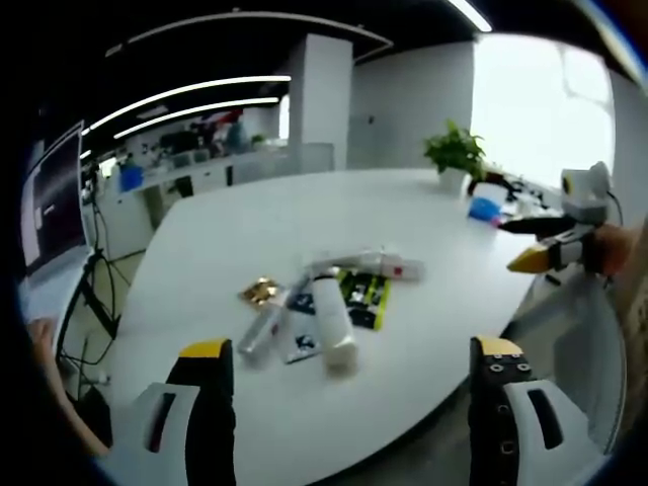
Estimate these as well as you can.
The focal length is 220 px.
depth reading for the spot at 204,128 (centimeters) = 342
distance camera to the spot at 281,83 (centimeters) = 419
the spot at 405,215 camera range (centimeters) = 66
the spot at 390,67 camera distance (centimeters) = 226
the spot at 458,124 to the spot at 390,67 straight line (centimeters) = 141
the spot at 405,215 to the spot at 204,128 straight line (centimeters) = 500
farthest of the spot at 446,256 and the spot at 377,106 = spot at 377,106
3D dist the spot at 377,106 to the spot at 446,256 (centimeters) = 316
